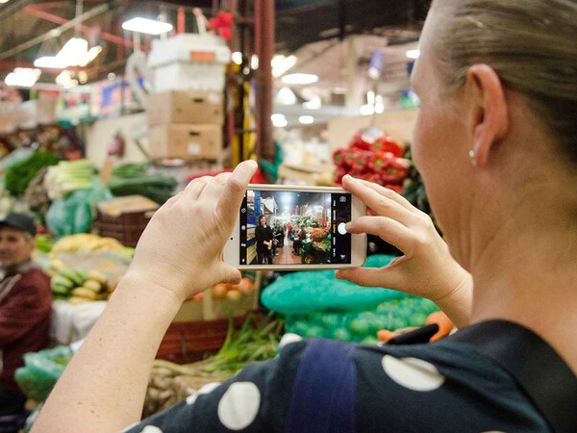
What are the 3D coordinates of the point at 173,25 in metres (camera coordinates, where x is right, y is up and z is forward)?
(-1.88, 3.14, 13.73)

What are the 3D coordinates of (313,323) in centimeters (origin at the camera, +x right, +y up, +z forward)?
(10, -42, 322)

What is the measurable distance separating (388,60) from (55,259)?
1171 centimetres

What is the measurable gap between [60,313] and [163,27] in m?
5.66

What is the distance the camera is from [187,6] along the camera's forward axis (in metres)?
12.3

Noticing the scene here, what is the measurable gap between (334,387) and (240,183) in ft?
1.12

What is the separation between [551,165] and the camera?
73 cm

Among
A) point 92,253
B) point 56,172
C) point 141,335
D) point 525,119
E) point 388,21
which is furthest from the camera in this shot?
point 388,21

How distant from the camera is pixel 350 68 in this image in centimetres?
1313

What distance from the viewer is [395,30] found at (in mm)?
12682

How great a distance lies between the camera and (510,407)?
2.20 ft

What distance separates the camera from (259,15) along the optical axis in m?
5.93

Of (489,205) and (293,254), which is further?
(293,254)

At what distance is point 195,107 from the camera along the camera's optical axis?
5.36m

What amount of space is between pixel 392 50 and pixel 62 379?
47.7ft

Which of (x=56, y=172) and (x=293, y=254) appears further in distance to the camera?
(x=56, y=172)

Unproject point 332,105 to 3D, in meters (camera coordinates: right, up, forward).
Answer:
(0.94, 2.38, 17.72)

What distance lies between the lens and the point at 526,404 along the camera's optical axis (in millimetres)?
675

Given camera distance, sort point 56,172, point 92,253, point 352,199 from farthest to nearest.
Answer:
point 56,172, point 92,253, point 352,199

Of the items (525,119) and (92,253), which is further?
(92,253)

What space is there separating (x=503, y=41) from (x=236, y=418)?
40 cm

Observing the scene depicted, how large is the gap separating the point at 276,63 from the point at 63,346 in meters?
11.0

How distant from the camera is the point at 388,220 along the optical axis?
1.16 meters
